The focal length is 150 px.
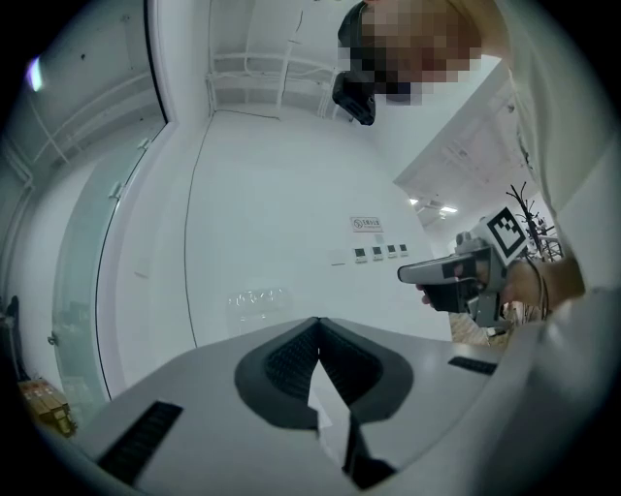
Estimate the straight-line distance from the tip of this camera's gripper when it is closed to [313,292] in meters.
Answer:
0.64

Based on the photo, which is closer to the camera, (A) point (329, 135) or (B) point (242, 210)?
(B) point (242, 210)

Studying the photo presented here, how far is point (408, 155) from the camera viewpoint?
112.5 centimetres

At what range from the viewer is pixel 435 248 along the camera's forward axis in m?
4.49

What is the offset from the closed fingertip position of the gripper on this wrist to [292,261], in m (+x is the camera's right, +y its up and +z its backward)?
(-0.108, -0.016, -0.644)

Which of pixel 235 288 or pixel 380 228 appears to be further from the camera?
pixel 380 228

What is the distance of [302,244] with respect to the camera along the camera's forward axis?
0.80m

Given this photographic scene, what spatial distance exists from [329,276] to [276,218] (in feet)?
1.45

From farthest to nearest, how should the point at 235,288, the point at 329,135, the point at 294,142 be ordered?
the point at 329,135 > the point at 294,142 > the point at 235,288

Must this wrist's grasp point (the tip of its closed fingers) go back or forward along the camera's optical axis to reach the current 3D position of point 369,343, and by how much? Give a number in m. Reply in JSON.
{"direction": "back", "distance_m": 0.045}

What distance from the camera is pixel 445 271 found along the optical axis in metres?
0.14

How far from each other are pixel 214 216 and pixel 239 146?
0.67 meters

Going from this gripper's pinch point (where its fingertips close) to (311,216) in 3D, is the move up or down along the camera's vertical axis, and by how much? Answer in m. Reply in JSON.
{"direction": "up", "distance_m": 0.245}

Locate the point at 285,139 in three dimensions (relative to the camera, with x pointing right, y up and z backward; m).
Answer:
(-0.229, 0.955, -1.112)

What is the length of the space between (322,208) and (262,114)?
1.37 m

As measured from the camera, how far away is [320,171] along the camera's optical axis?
41.49 inches

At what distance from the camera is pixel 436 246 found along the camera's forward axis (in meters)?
4.54

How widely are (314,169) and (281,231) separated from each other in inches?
23.89

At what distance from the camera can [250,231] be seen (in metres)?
0.75

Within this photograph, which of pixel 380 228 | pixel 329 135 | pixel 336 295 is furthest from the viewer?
pixel 329 135

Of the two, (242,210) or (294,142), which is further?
(294,142)

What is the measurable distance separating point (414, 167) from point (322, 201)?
1074 millimetres

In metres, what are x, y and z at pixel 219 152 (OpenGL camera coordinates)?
(-0.696, 0.724, -0.887)

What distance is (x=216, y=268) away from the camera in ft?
2.08

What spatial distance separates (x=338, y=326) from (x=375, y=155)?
6.109 feet

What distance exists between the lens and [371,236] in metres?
0.95

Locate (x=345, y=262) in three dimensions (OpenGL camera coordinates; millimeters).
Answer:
(198, -83, -833)
